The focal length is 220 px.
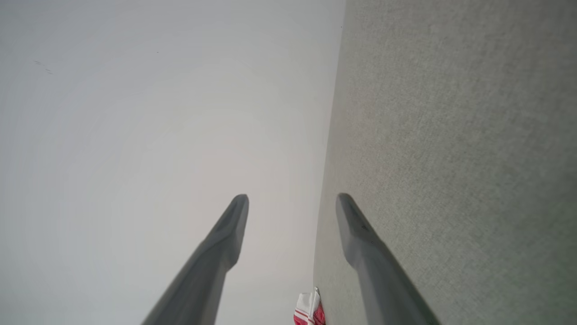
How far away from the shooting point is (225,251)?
0.273 ft

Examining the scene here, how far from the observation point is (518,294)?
0.12 meters

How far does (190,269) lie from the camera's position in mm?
72

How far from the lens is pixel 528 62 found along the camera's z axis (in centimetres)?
10.3

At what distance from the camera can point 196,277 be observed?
71 millimetres

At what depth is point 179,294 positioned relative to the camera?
6.5cm

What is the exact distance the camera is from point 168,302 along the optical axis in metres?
0.06
